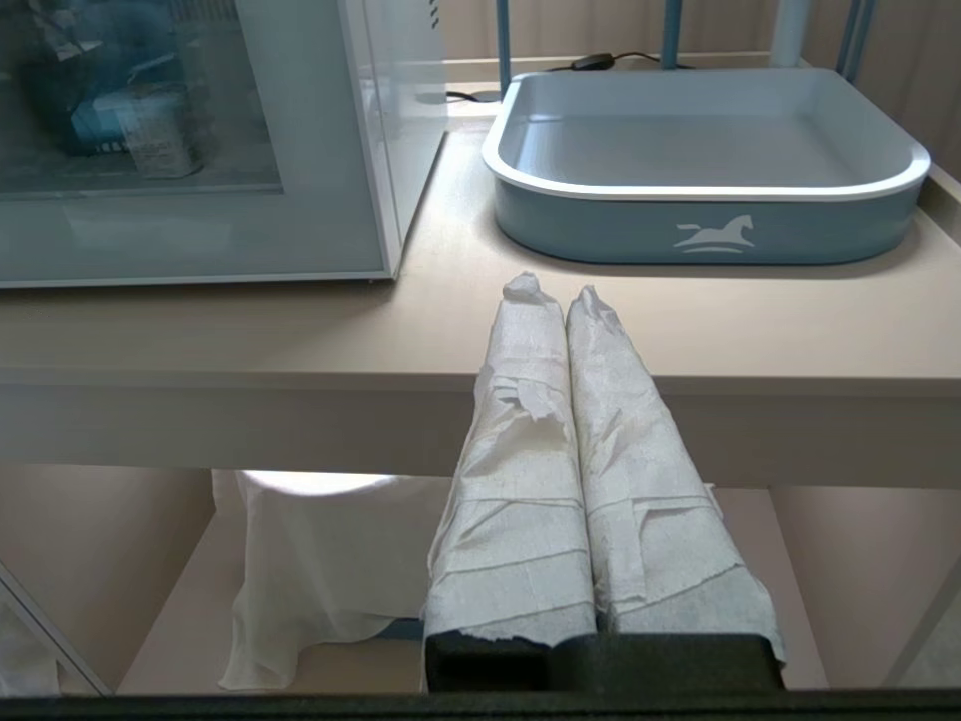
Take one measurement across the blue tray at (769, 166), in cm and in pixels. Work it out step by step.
True size: about 33.1 cm
Edge pixels: (487, 166), (929, 166)
Size in the image = 929 - 487 = 442 px
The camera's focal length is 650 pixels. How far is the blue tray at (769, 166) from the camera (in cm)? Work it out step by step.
Depth = focal length * true size / size in the image = 650 * 33.1 / 442 = 48.7 cm
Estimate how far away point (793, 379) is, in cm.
39.0
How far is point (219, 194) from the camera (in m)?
0.438
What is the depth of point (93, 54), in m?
0.393
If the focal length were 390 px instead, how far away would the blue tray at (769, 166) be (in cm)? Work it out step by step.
Depth = focal length * true size / size in the image = 390 * 33.1 / 442 = 29.2 cm
